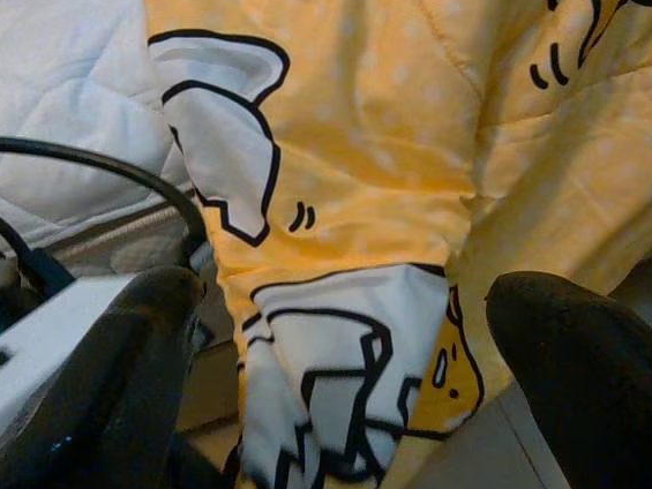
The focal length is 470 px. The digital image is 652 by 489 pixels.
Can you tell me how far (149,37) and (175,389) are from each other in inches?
11.08

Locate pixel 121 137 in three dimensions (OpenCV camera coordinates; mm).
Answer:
(-147, -76, 330)

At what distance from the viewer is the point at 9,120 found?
0.340m

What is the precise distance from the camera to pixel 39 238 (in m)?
0.347

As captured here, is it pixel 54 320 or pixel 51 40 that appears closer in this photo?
pixel 54 320

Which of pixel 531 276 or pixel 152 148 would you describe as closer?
pixel 531 276

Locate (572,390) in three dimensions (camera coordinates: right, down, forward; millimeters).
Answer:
(40, 24, 77)

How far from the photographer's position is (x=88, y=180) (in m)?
0.333

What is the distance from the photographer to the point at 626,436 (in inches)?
2.60

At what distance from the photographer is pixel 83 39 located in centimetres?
36.3

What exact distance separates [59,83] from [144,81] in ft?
0.242

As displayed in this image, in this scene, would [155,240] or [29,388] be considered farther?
[155,240]

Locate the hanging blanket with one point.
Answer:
(335,355)

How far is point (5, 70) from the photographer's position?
0.365m

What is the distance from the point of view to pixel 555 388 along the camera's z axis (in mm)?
82

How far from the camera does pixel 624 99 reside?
30.4 centimetres

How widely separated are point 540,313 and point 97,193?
0.331 m
